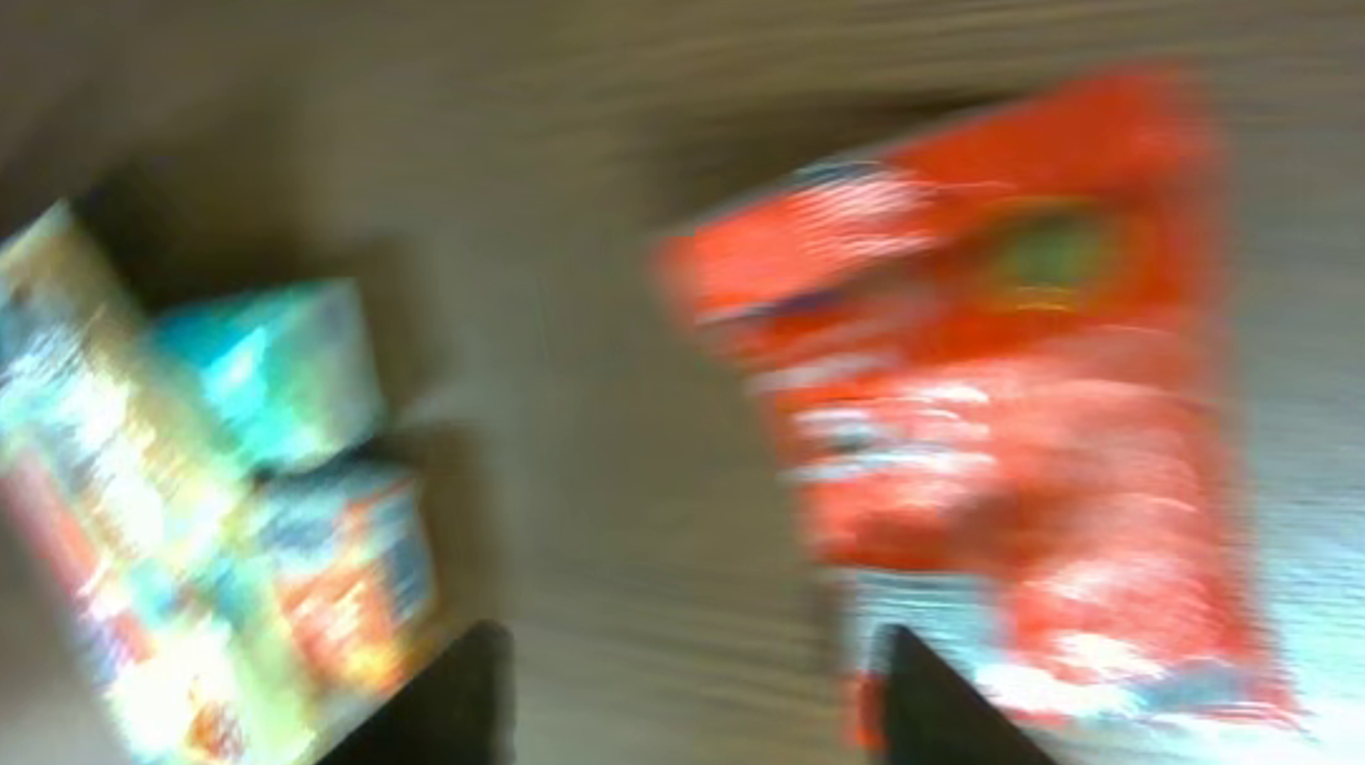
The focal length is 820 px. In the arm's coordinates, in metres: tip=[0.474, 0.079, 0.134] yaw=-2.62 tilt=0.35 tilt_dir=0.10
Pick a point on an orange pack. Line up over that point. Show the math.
Orange pack: pixel (950, 295)
Where the gripper would land: (834, 386)
Gap right in the image ≈ 0.025 m
Gap up in the image ≈ 0.024 m
Image right, in the arm's axes = (cos(yaw), sin(yaw)) = (cos(-2.62), sin(-2.62)) = (-0.867, -0.498)
Image up, in the arm's axes = (-sin(yaw), cos(yaw)) = (0.498, -0.867)
Move = gap right * image right + gap up * image up = 0.025 * (-0.867, -0.498) + 0.024 * (0.498, -0.867) = (-0.010, -0.033) m
New position = tip + move = (0.474, 0.079) + (-0.010, -0.033) = (0.464, 0.046) m
Distance to move = sqrt((-0.010)^2 + (-0.033)^2) = 0.034 m
Already lined up (within 0.02 m)? 0.034 >= 0.02, so no
